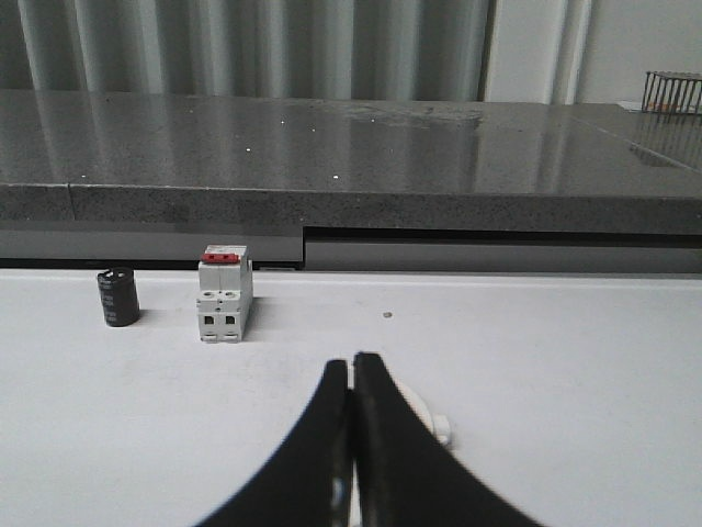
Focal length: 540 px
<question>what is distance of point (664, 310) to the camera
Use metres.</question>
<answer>0.538 metres.</answer>
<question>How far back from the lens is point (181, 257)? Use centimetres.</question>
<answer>58.4 centimetres.</answer>
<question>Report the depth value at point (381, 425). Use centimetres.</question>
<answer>8.5 centimetres.</answer>
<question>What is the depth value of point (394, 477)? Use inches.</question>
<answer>2.8 inches.</answer>
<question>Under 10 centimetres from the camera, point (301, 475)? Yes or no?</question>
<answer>Yes.</answer>
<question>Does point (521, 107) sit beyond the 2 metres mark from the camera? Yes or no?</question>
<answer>No.</answer>
